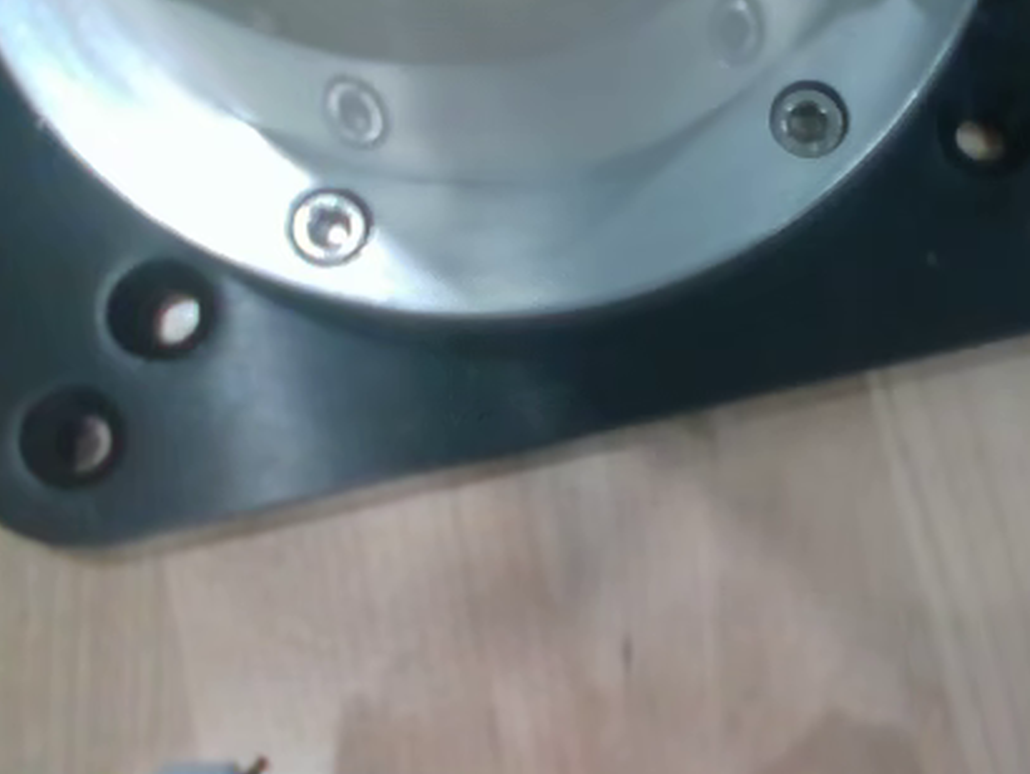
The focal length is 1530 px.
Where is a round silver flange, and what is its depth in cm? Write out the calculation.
Pixel: (476, 232)
Edge pixels: (6, 62), (907, 109)
Apparent size = sqrt((907 - 6)^2 + (109 - 62)^2) = 902 px
Physical size: about 9.8 cm
Distance from the camera = focal length * physical size / apparent size = 1530 * 9.8 / 902 = 16.6 cm
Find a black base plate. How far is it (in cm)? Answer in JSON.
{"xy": [302, 400], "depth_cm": 17.4}
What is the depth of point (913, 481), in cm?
17.8
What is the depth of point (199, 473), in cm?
17.2
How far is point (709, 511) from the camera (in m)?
0.177
